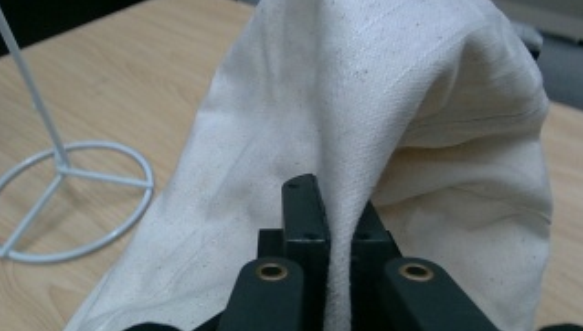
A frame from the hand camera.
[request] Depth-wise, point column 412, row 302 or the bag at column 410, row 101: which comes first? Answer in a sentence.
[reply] Measured from the camera, the closer of point column 412, row 302 and the bag at column 410, row 101 is point column 412, row 302.
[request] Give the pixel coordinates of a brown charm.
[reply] I don't see a brown charm.
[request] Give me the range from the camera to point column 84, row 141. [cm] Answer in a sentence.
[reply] Measured from the camera, point column 84, row 141 is 37.9 centimeters away.
